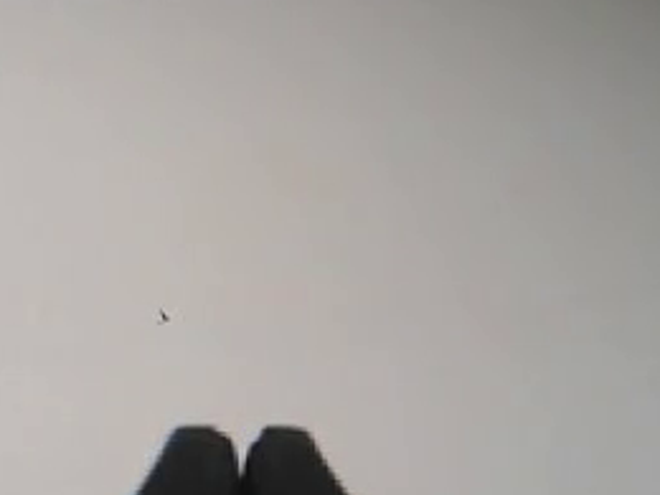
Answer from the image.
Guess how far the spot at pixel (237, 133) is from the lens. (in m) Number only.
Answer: 0.546
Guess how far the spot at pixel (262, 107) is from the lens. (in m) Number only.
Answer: 0.566
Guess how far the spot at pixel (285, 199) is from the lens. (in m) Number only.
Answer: 0.504
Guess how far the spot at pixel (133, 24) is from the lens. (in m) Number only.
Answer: 0.634
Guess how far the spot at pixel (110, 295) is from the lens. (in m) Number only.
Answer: 0.448
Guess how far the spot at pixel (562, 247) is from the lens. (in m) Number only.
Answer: 0.483
